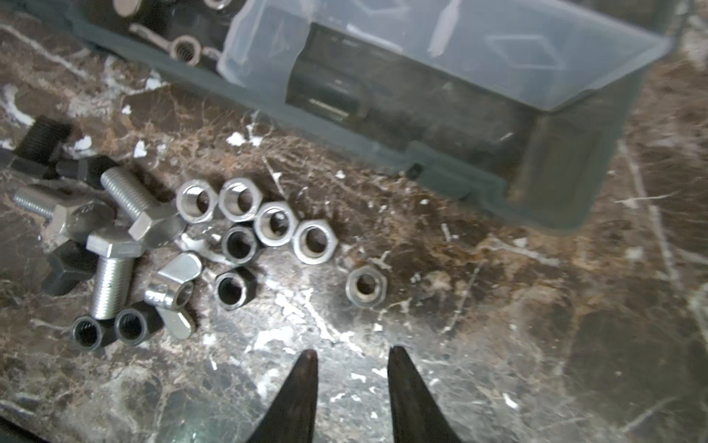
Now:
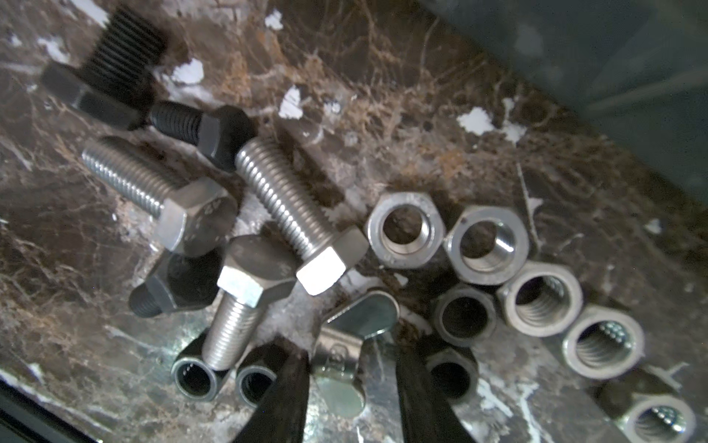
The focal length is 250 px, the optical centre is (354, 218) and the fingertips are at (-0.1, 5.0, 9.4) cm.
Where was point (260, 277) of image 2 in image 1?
[111, 239]
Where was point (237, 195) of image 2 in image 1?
[114, 206]
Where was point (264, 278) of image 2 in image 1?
[114, 239]
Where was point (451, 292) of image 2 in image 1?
[228, 231]
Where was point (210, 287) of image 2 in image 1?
[94, 263]
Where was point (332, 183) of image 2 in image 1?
[167, 187]
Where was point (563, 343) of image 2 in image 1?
[294, 247]
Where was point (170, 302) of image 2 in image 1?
[61, 269]
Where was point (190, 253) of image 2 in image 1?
[75, 238]
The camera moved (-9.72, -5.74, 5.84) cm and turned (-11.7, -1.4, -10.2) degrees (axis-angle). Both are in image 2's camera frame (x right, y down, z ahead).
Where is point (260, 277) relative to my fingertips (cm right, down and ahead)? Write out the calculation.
In image 1: (111, 239)
Lens distortion: small
Without the rotation = (111, 239) rotated by (11.7, 1.4, 10.2) degrees = (122, 145)
Shift in x = 122 - 260 = -138 px
Pixels from centre = 122 - 354 = -232 px
Depth = (focal length · move right - pixels from centre · move ahead) / shift = (250 · (-9.72) - (-232) · 5.84) / (-138) = (-2430 - (-1354.88)) / (-138) = -1075.12 / (-138) = 7.8 cm
Right of the camera ≈ -2.9 cm
Down from the camera ≈ 1.7 cm
From the fingertips = (right, down, depth) - fingertips = (-2.9, 1.7, 7.8) - (-0.1, 5.0, 9.4) = (-2.8, -3.3, -1.6) cm
Would the fingertips close on that exact spot? no
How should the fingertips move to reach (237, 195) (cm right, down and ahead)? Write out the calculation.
In image 1: (114, 206)
Lens distortion: small
Without the rotation = (114, 206) rotated by (11.7, 1.4, 10.2) degrees = (125, 111)
Shift in x = 125 - 237 = -112 px
Pixels from centre = 125 - 354 = -229 px
Depth = (focal length · move right - pixels from centre · move ahead) / shift = (250 · (-9.72) - (-229) · 5.84) / (-112) = (-2430 - (-1337.36)) / (-112) = -1092.64 / (-112) = 9.8 cm
Right of the camera = (x - centre x) · depth / focal length = (237 - 354) · 9.8 / 250 = -4.6 cm
Down from the camera = (y - centre y) · depth / focal length = (195 - 218) · 9.8 / 250 = -0.9 cm
From the fingertips = (right, down, depth) - fingertips = (-4.6, -0.9, 9.8) - (-0.1, 5.0, 9.4) = (-4.5, -5.9, 0.4) cm
Would the fingertips close on that exact spot? no
